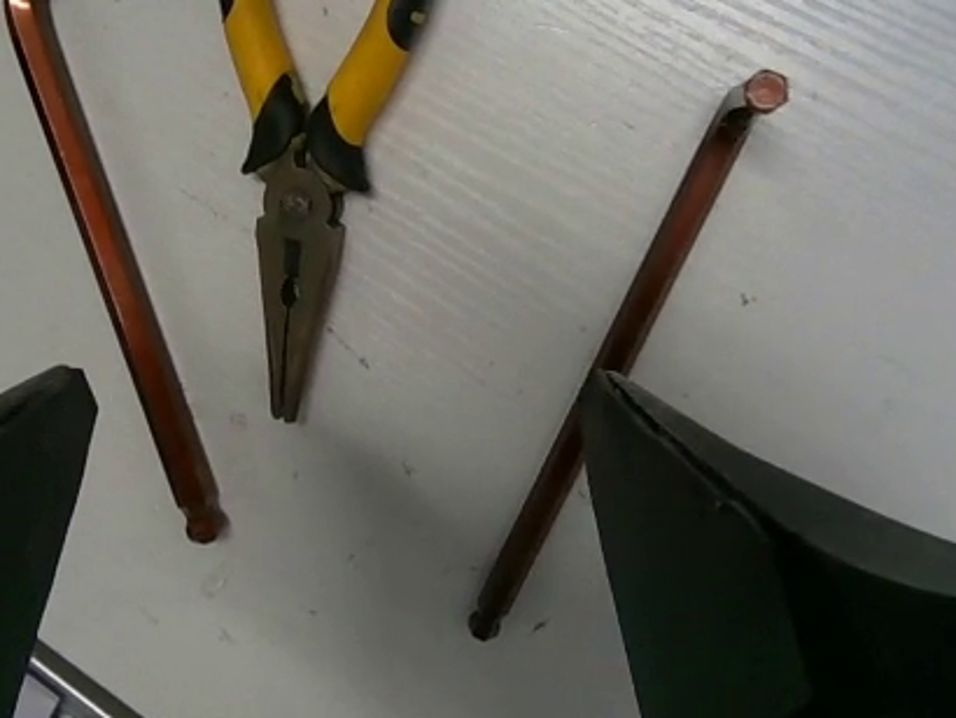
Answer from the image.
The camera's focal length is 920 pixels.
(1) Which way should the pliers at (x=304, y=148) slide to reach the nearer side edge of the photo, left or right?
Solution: left
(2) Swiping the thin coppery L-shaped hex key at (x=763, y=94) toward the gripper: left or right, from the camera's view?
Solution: left
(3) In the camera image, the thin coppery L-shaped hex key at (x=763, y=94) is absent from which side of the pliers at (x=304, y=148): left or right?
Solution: left
